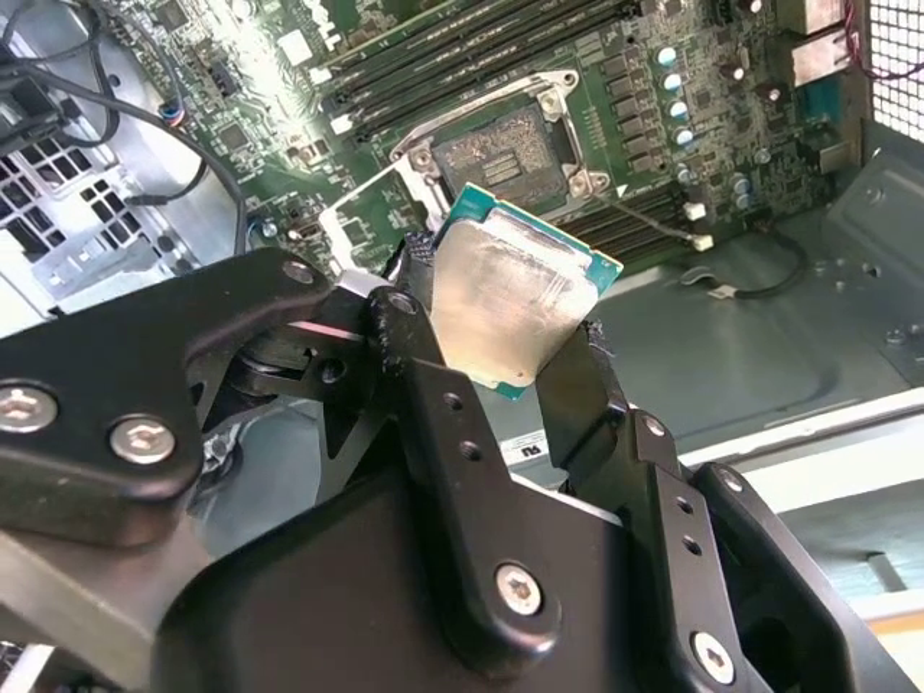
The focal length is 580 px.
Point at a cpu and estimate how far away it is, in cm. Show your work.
Pixel: (517, 298)
Endpoints: (431, 244), (567, 336)
Apparent span = √((567 − 431)² + (336 − 244)²) = 164 px
Real span ≈ 4.3 cm
Depth = focal length × real span ÷ apparent span = 580 × 4.3 ÷ 164 = 15.2 cm
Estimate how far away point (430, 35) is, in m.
0.27
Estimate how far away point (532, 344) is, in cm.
15.3
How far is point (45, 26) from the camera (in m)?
0.27
